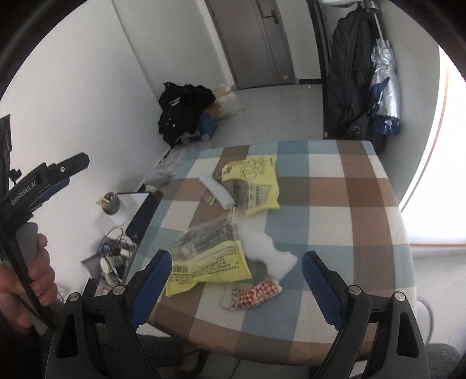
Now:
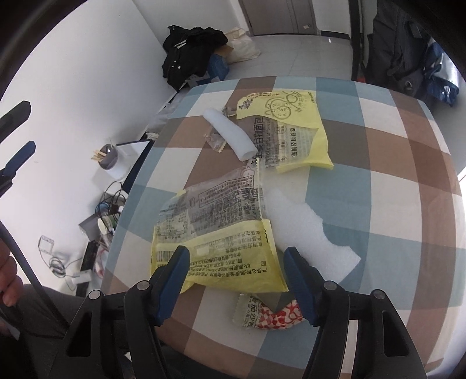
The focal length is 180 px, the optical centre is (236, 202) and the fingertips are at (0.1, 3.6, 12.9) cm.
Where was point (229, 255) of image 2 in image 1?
[218, 261]
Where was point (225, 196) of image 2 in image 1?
[215, 230]
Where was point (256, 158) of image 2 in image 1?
[233, 207]
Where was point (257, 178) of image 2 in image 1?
[233, 219]
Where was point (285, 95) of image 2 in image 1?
[253, 162]
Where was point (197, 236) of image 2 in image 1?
[198, 254]
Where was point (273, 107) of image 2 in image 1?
[245, 172]
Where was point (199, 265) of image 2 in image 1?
[200, 270]
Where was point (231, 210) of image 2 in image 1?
[219, 237]
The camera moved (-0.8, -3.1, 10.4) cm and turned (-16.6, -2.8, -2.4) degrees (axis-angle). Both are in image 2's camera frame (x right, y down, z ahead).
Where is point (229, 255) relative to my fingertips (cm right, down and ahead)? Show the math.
In image 1: (218, 261)
Lens distortion: small
With the camera's turn undone = (218, 261) rotated by (16.6, 2.8, 2.4) degrees = (226, 206)
Parallax in y = 206 − 255 = -49 px
Pixels from centre = 206 − 202 = 4 px
Depth = (focal length × move down − pixels from centre × move ahead) / parallax = (180 × (-3.1) − 4 × 10.4) / (-49) = (-558 − 41.6) / (-49) = -599.6 / (-49) = 12.2 cm
Right of the camera = (x − centre x) × depth / focal length = (229 − 236) × 12.2 / 180 = -0.5 cm
Down from the camera = (y − centre y) × depth / focal length = (255 − 202) × 12.2 / 180 = 3.6 cm
Offset = (right, down, depth) − fingertips = (-0.5, 3.6, 12.2) − (0.1, 3.6, 12.9) = (-0.6, 0.0, -0.7) cm
Between the fingers? yes
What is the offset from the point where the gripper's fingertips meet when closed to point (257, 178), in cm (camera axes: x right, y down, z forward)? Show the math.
In image 1: (233, 219)
Lens distortion: small
With the camera's turn undone = (233, 219) rotated by (16.6, 2.8, 2.4) degrees = (242, 166)
Parallax in x = 242 − 257 = -15 px
Pixels from centre = 242 − 236 = 6 px
Depth = (focal length × move right − pixels from centre × move ahead) / parallax = (180 × (-0.8) − 6 × 10.4) / (-15) = (-144 − 62.4) / (-15) = -206.4 / (-15) = 13.8 cm
Right of the camera = (x − centre x) × depth / focal length = (257 − 236) × 13.8 / 180 = 1.6 cm
Down from the camera = (y − centre y) × depth / focal length = (178 − 202) × 13.8 / 180 = -1.8 cm
Offset = (right, down, depth) − fingertips = (1.6, -1.8, 13.8) − (0.1, 3.6, 12.9) = (1.5, -5.4, 0.9) cm
Between the fingers? no
